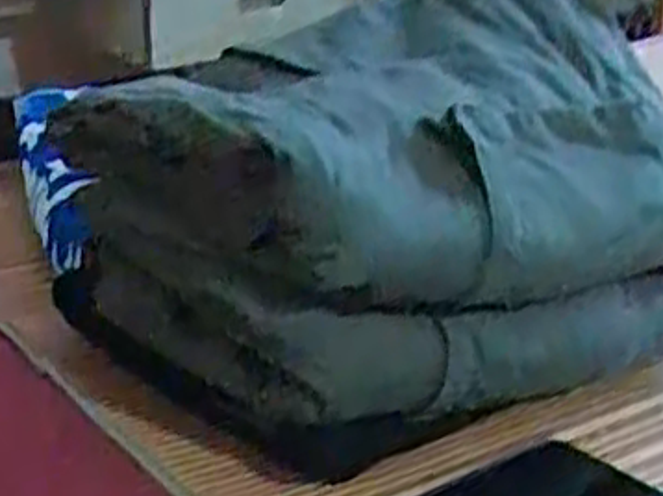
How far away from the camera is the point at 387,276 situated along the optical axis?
0.498 metres

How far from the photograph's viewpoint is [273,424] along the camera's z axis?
1.769 feet

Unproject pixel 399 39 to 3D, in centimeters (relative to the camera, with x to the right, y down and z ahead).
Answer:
(3.5, -11.1, 63.2)

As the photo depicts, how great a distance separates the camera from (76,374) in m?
0.642

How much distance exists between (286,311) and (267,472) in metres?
0.101

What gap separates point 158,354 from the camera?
59.4 cm

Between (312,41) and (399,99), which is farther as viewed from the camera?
(312,41)

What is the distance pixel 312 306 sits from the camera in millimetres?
490

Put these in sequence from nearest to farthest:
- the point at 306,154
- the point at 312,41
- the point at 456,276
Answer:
the point at 306,154 < the point at 456,276 < the point at 312,41

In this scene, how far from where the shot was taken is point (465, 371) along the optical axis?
555 millimetres

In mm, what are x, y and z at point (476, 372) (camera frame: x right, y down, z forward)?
(69, 60, 561)

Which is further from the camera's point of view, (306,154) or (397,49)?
(397,49)

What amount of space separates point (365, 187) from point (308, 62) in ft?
0.591

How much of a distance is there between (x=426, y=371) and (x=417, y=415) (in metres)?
0.028

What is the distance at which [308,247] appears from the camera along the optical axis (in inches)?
18.66

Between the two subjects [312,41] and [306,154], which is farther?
[312,41]

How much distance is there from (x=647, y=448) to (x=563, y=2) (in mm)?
251

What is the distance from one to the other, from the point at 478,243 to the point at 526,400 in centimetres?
13.8

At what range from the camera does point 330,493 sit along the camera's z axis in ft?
1.797

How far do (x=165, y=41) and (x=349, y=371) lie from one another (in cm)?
102.3

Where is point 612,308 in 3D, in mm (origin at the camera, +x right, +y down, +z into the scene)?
(141, 31, 602)

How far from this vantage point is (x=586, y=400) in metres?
0.624

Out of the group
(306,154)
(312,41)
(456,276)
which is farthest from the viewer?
(312,41)
